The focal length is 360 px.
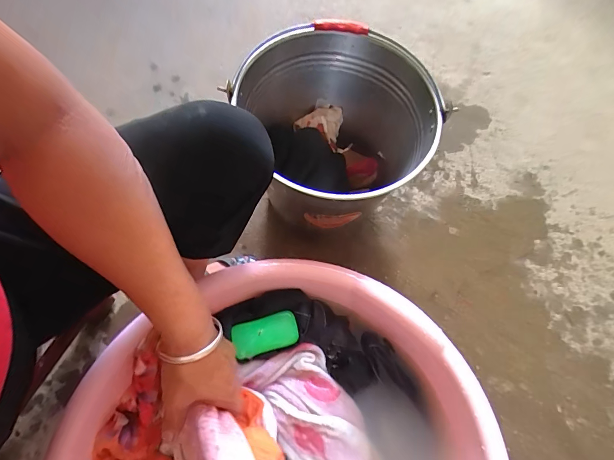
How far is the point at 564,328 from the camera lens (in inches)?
29.94

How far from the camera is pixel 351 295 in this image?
541mm

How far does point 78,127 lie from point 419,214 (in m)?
0.73

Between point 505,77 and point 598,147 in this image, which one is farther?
point 505,77

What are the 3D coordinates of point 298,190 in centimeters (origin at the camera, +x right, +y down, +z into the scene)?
(-1.1, -5.6, 50.0)

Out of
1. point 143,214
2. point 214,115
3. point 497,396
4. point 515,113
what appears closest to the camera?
point 143,214

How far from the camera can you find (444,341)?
0.52m

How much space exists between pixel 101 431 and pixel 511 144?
1.07 metres

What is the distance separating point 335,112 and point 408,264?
1.209 ft

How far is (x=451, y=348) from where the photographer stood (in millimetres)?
517

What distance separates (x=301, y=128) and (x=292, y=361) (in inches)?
18.04

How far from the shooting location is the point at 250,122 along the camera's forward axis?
13.75 inches

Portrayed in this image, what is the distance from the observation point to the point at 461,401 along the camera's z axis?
49.6 cm

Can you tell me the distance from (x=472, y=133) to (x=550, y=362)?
22.67 inches

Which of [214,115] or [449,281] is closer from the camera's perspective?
[214,115]

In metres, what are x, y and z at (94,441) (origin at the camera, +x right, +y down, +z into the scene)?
(-0.284, 0.283, 0.479)

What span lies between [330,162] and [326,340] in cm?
36.9

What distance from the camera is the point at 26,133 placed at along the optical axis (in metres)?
0.25

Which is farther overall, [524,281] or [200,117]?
[524,281]

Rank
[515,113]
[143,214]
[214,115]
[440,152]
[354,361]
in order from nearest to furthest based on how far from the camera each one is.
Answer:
[143,214], [214,115], [354,361], [440,152], [515,113]

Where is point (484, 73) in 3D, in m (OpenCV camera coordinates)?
(0.537, -0.472, 1.081)

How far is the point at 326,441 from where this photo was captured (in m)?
0.52

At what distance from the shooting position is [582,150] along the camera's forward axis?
968 mm
